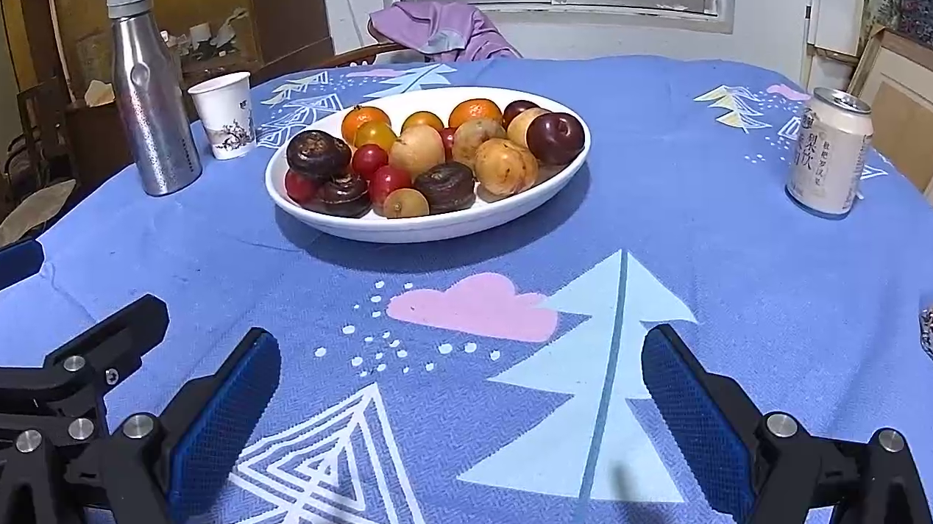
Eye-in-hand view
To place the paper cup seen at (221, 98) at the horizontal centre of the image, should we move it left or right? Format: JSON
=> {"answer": "right"}
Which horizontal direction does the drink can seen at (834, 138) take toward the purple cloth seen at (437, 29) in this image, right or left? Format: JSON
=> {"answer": "left"}
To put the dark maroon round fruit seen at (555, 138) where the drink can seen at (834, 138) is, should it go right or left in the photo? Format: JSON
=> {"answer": "right"}
